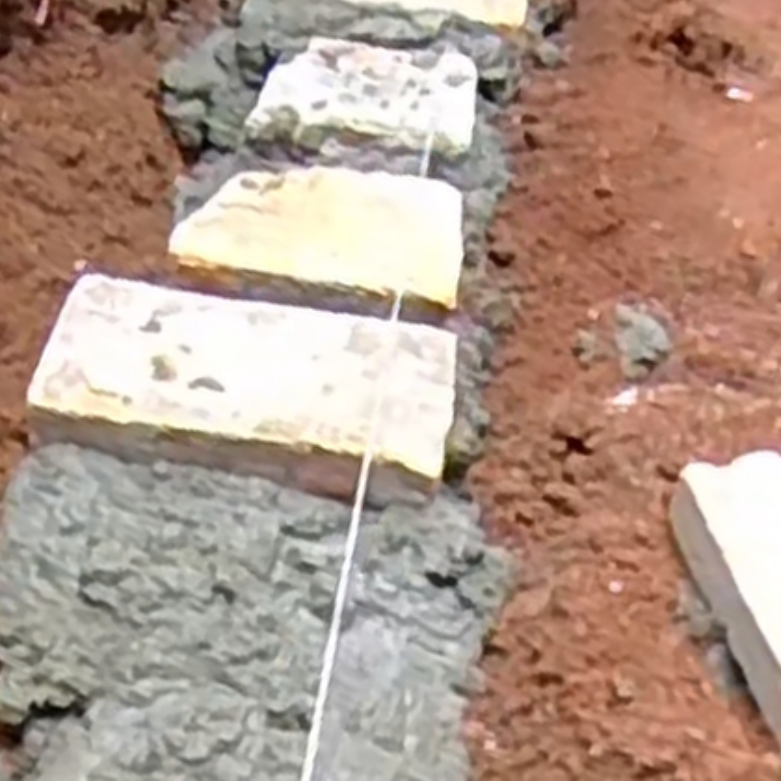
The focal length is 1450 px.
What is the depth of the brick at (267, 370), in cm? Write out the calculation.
Edges: (39, 356), (452, 421)
Physical size ≈ 23.0 cm
Size in pixels = √((452 − 39)² + (421 − 356)²) = 418 px
Depth = focal length × physical size / size in pixels = 1450 × 23.0 / 418 = 79.8 cm
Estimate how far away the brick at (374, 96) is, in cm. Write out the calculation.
Edges: (261, 85), (476, 106)
Physical size ≈ 15.0 cm
Size in pixels = √((476 − 261)² + (106 − 85)²) = 216 px
Depth = focal length × physical size / size in pixels = 1450 × 15.0 / 216 = 100.7 cm
